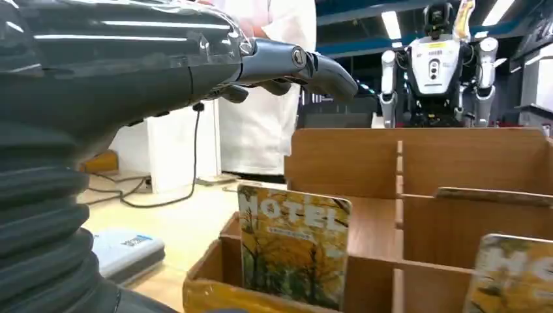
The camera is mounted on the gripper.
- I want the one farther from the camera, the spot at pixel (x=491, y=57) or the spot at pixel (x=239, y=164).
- The spot at pixel (x=491, y=57).
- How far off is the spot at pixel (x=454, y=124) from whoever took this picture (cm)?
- 196 centimetres.
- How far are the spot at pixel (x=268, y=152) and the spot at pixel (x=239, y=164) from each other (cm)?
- 9 centimetres.
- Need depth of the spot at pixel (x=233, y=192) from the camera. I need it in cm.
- 59 centimetres.
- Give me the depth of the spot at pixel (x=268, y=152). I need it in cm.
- 74 centimetres.
